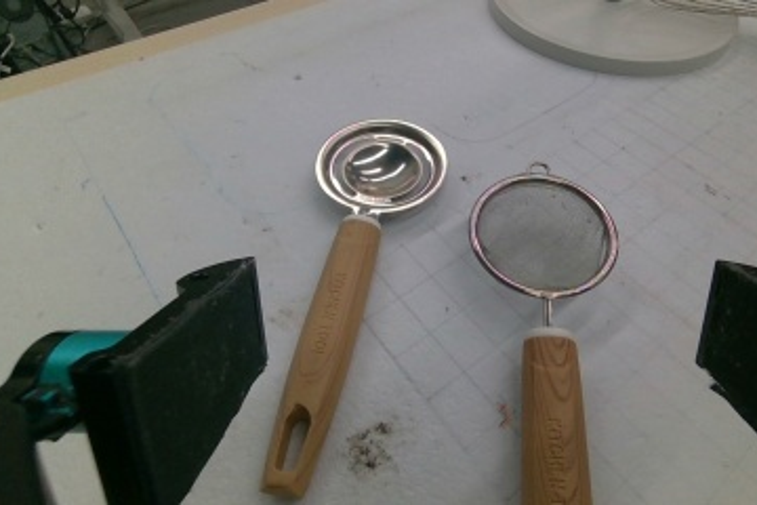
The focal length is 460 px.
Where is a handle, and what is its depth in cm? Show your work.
Position in the image: (322, 358)
Endpoints: (297, 349), (348, 364)
Span in pixels = sqrt((348 - 297)^2 + (364 - 349)^2) = 53 px
True span ≈ 2.1 cm
Distance = focal length * true span / span in pixels = 460 * 2.1 / 53 = 18.2 cm
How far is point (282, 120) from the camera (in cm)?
29.8
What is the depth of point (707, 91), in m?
0.330
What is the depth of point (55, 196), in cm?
25.3
